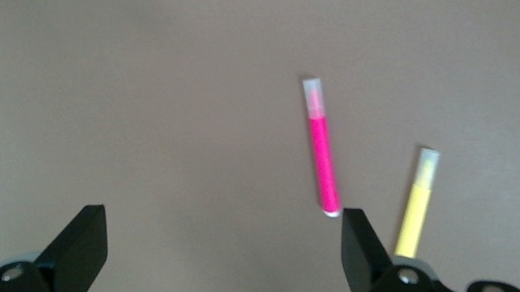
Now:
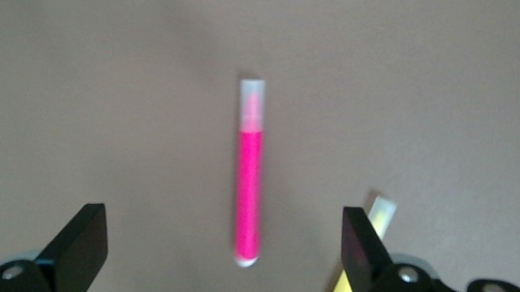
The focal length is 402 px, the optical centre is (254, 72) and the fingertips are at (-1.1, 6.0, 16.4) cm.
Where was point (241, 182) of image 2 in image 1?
[317, 156]
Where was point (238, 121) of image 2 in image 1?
[306, 111]
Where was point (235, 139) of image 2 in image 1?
[306, 124]
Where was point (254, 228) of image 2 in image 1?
[333, 187]
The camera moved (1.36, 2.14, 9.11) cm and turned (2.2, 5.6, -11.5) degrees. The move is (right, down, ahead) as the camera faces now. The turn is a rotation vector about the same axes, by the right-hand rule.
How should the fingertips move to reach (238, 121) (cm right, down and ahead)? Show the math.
Match in image 1: (306, 111)
Lens distortion: small
Without the rotation = (306, 111) rotated by (-2.2, -5.6, 11.5) degrees = (257, 132)
Parallax in x = 257 - 238 = 19 px
Pixels from centre = 257 - 254 = 3 px
Depth = (focal length * move right - pixels from centre * move ahead) / parallax = (402 * 1.36 - 3 * 9.11) / 19 = (546.72 - 27.33) / 19 = 519.39 / 19 = 27.3 cm
Right of the camera = (x - centre x) * depth / focal length = (238 - 254) * 27.3 / 402 = -1.1 cm
Down from the camera = (y - centre y) * depth / focal length = (121 - 72) * 27.3 / 402 = 3.3 cm
From the fingertips = (right, down, depth) - fingertips = (-1.1, 3.3, 27.3) - (-1.1, 6.0, 16.4) = (0.0, -2.7, 10.9) cm
If I closed now, would that point be between the fingertips? no
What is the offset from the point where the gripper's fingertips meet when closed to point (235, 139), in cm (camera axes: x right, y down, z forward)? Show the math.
Match in image 1: (306, 124)
Lens distortion: small
Without the rotation = (306, 124) rotated by (-2.2, -5.6, 11.5) degrees = (254, 145)
Parallax in x = 254 - 235 = 19 px
Pixels from centre = 254 - 254 = 0 px
Depth = (focal length * move right - pixels from centre * move ahead) / parallax = (402 * 1.36 - 0 * 9.11) / 19 = (546.72 - 0) / 19 = 546.72 / 19 = 28.8 cm
Right of the camera = (x - centre x) * depth / focal length = (235 - 254) * 28.8 / 402 = -1.4 cm
Down from the camera = (y - centre y) * depth / focal length = (139 - 72) * 28.8 / 402 = 4.8 cm
From the fingertips = (right, down, depth) - fingertips = (-1.4, 4.8, 28.8) - (-1.1, 6.0, 16.4) = (-0.3, -1.2, 12.4) cm
If I closed now, would that point be between the fingertips? no
